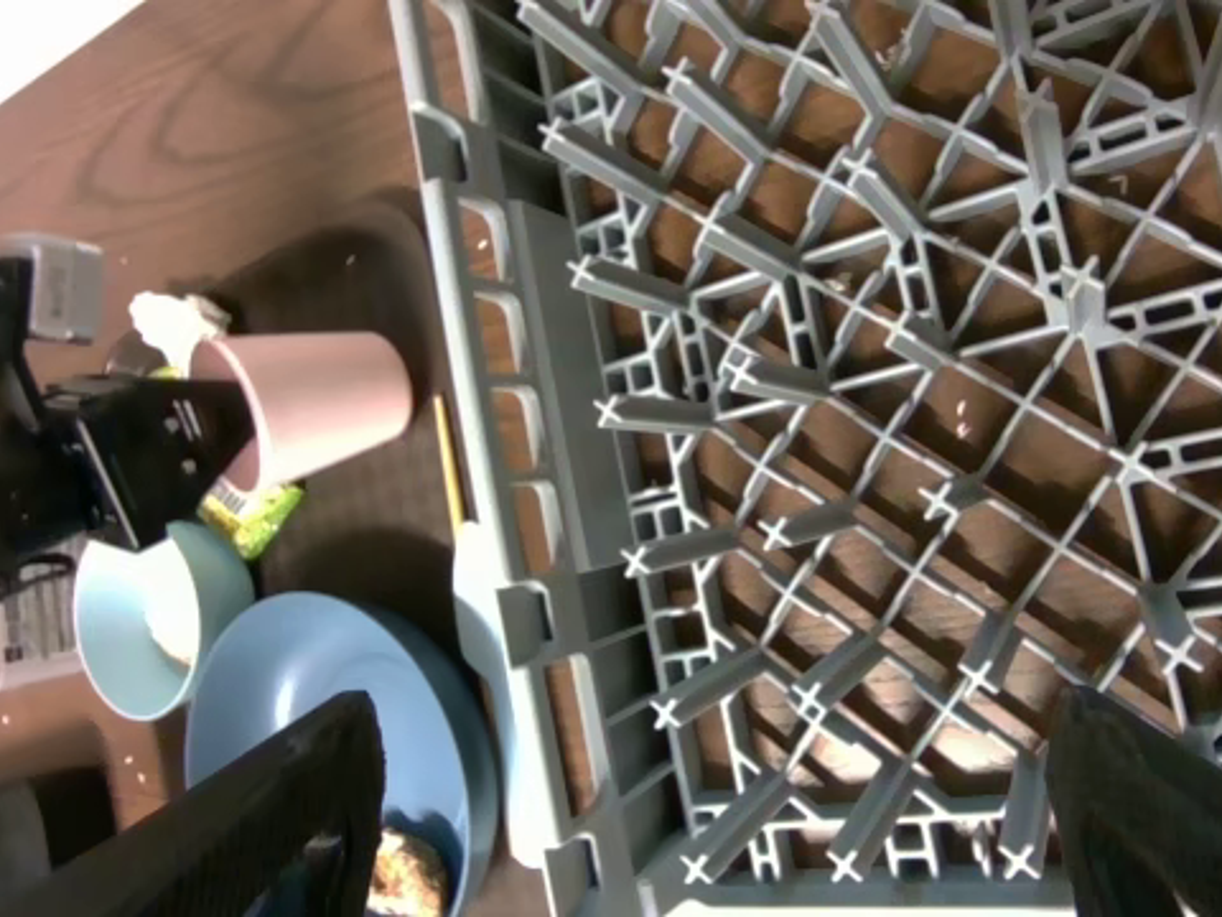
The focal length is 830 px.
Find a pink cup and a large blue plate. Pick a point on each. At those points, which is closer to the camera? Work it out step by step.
Pink cup: at (324, 383), depth ≈ 39.6 cm
Large blue plate: at (306, 648), depth ≈ 45.9 cm
Depths: 39.6 < 45.9
Answer: pink cup
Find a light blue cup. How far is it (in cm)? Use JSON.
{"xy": [187, 574], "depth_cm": 46.0}
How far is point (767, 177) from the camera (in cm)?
35.6
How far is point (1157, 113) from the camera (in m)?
0.286
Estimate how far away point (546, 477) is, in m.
0.335
